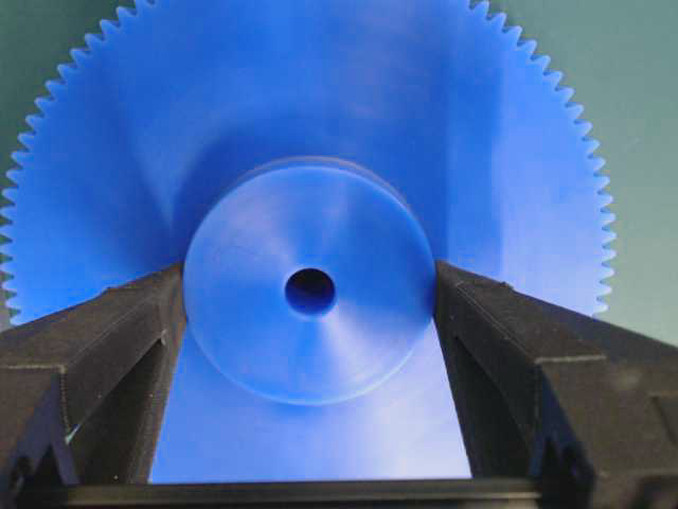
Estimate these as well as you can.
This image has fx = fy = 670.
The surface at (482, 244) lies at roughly 17.0 cm from the camera.
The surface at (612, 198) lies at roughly 18.0 cm from the camera.
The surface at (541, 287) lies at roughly 17.5 cm from the camera.
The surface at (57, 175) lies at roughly 16.0 cm from the camera.
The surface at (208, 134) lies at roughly 15.8 cm from the camera.
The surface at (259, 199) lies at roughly 15.1 cm from the camera.
